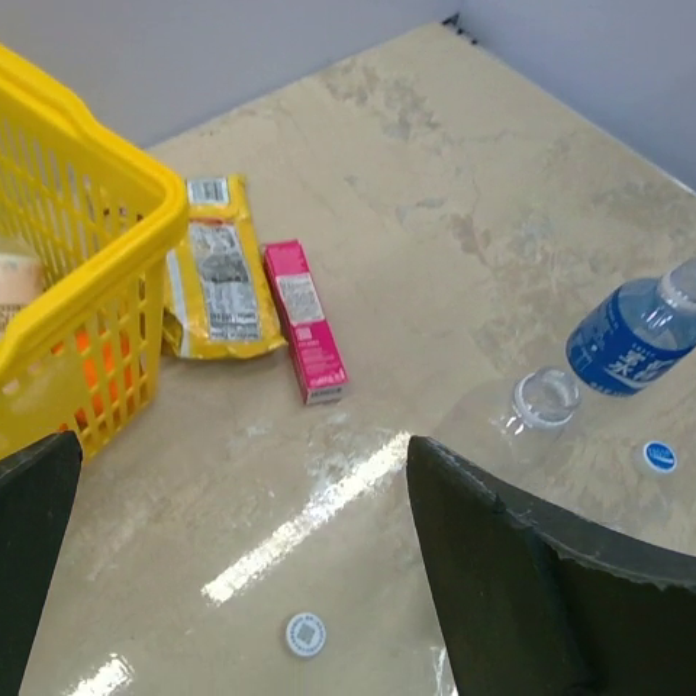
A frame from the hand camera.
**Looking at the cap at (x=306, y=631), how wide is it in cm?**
2.8

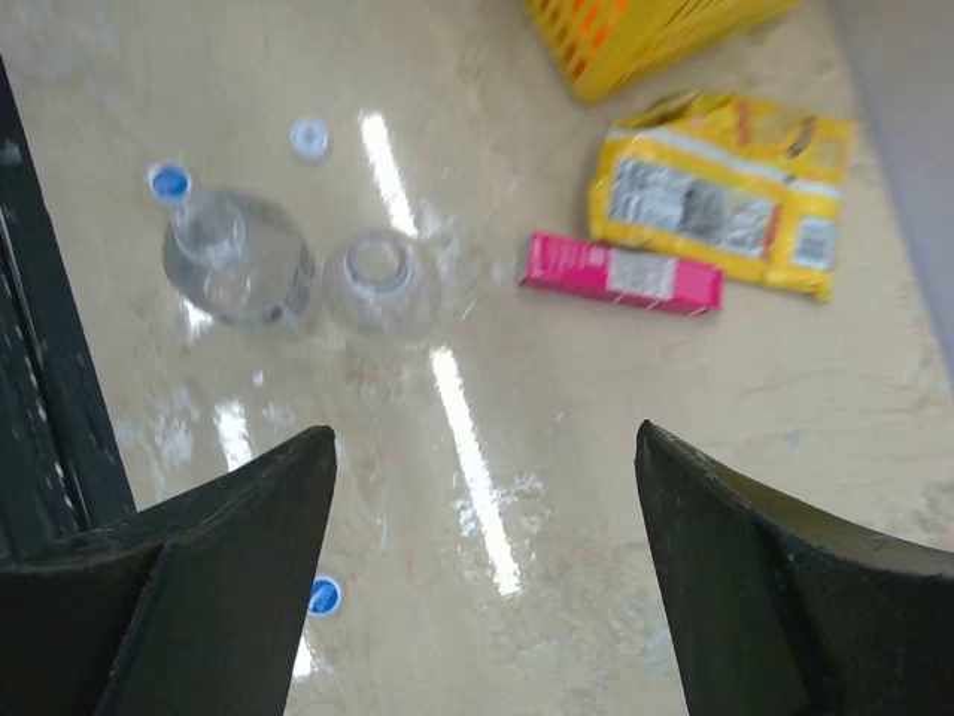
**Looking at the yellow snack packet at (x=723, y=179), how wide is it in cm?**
14.2

